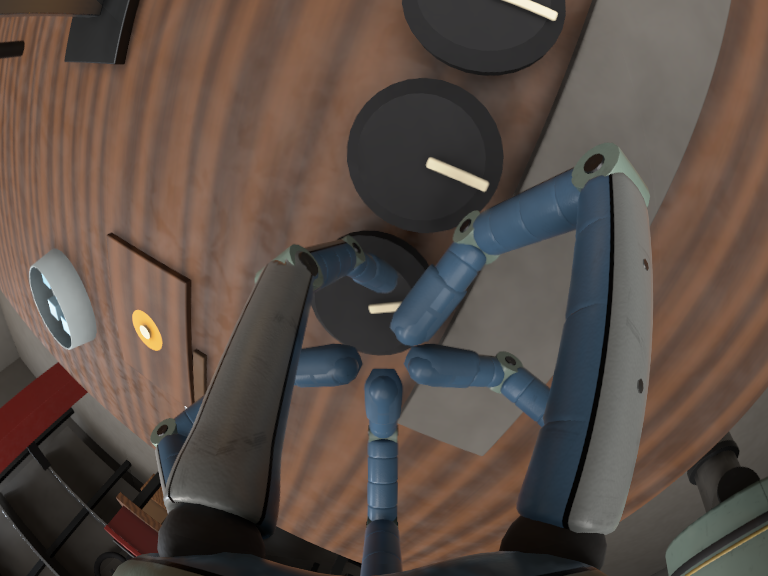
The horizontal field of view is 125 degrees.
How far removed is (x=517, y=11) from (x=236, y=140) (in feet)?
0.73

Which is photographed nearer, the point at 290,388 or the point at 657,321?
the point at 290,388

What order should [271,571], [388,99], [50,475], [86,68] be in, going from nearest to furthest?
1. [271,571]
2. [388,99]
3. [86,68]
4. [50,475]

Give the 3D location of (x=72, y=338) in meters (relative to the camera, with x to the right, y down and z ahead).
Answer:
(-0.502, 0.081, 0.405)

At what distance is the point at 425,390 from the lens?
0.907ft

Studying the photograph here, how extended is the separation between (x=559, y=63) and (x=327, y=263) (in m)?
0.19

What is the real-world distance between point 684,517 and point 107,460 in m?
6.58

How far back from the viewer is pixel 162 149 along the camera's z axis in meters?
0.27

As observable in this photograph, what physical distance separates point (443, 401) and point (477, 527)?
10.51 inches

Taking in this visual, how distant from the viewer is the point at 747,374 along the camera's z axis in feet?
0.67

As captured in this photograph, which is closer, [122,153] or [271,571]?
[271,571]

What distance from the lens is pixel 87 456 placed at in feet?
10.76

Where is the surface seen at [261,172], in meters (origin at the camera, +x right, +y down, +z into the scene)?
(-0.096, -0.091, 0.255)

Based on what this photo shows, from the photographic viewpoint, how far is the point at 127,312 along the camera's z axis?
376 mm

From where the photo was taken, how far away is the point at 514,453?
1.017 feet

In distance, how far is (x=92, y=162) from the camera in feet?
1.00

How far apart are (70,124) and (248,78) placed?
315 millimetres

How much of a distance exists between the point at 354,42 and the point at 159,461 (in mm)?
254

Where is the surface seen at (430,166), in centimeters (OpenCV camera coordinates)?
(2.4, -6.3, 17.2)

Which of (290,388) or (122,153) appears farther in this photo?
(122,153)

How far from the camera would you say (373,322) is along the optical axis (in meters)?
0.23

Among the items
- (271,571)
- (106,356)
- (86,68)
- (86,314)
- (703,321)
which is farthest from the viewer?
(106,356)

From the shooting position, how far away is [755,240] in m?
0.16
